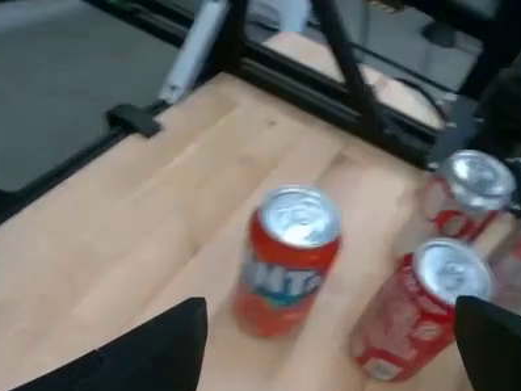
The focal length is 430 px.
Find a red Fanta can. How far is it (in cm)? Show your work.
Pixel: (288, 268)
Edge pixels: (246, 254), (328, 269)
Apparent size = sqrt((328 - 246)^2 + (269 - 254)^2) = 83 px
Real size: about 5.6 cm
Depth = focal length * real size / apparent size = 430 * 5.6 / 83 = 29.0 cm
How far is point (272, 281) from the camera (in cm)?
28.4
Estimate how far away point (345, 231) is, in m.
0.445
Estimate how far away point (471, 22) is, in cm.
81.5
